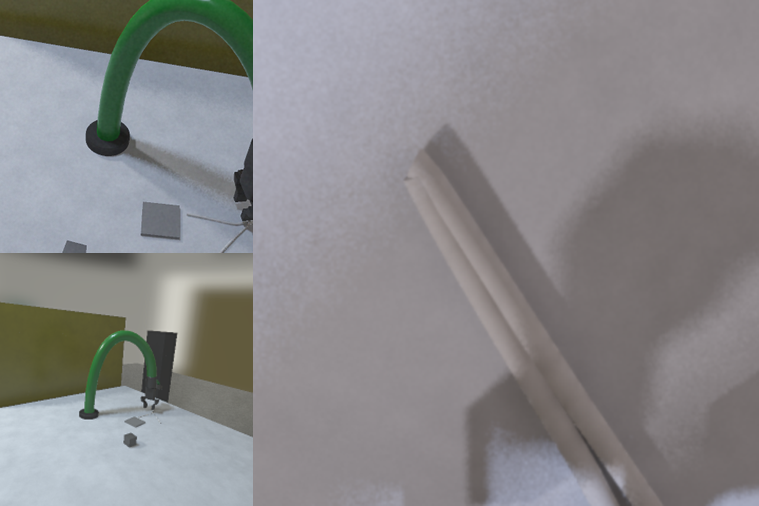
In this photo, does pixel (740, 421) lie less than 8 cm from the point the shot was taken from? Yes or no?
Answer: no
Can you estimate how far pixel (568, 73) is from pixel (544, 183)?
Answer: 1.7 cm
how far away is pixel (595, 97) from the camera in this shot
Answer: 9.5 cm
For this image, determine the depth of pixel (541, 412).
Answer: 10.8 cm
